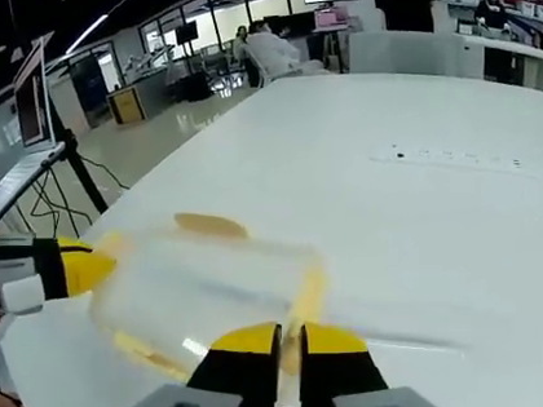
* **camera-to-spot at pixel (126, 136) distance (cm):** 361.1
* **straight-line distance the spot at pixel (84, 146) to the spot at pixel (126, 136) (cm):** 125.8
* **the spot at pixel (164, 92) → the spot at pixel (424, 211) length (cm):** 481.2
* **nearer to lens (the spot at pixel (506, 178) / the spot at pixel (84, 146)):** spot at pixel (506, 178)
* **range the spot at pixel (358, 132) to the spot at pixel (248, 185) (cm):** 23.8
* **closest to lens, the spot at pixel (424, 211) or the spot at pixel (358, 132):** spot at pixel (424, 211)
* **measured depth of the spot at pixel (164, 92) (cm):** 419.3
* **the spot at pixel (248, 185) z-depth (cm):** 42.2
